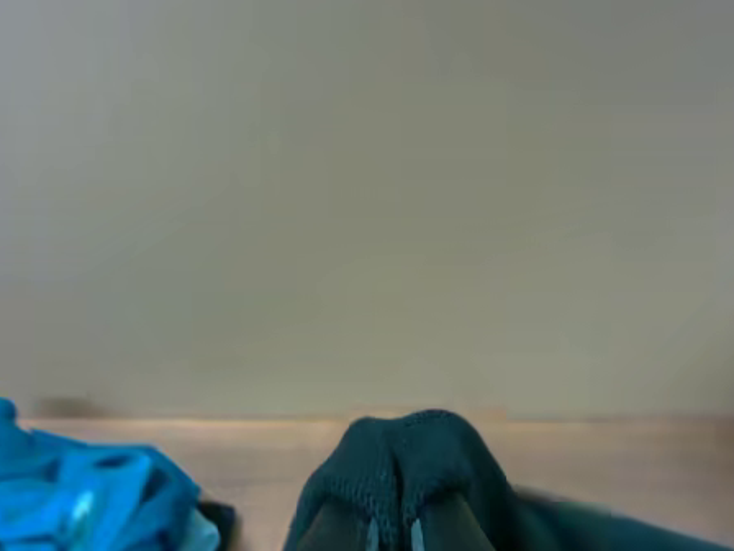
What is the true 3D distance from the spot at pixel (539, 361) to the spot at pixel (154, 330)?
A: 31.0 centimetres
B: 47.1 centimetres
B: 47.1 centimetres
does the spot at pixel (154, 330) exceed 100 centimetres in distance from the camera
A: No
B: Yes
A: No
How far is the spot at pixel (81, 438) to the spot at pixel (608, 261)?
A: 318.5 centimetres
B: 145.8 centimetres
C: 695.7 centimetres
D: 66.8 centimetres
D: 66.8 centimetres
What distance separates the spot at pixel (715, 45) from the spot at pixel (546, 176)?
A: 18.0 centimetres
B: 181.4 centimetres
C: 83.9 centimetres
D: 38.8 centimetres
A: 18.0 centimetres
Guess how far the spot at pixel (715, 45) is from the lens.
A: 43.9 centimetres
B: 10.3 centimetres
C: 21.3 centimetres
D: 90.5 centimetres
A: 43.9 centimetres
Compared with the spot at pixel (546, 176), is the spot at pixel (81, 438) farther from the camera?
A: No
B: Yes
B: Yes
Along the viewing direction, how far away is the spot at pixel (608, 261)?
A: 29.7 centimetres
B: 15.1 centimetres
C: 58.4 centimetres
C: 58.4 centimetres
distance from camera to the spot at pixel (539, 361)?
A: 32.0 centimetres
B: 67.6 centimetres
B: 67.6 centimetres
